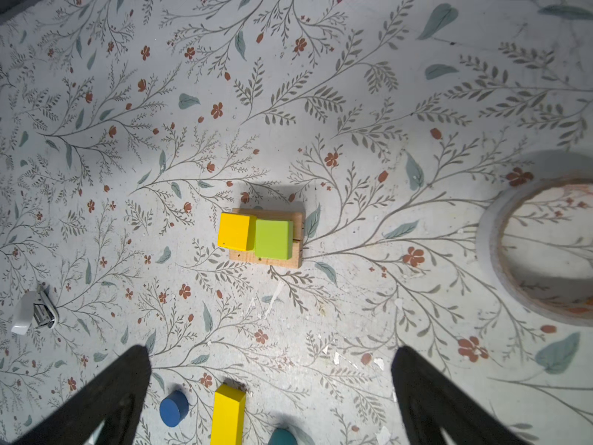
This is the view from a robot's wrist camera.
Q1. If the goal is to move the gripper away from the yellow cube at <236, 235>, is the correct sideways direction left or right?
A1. right

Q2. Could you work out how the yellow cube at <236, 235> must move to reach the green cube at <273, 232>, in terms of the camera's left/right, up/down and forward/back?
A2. 1.3 inches to the right, 0.1 inches up, 0.5 inches back

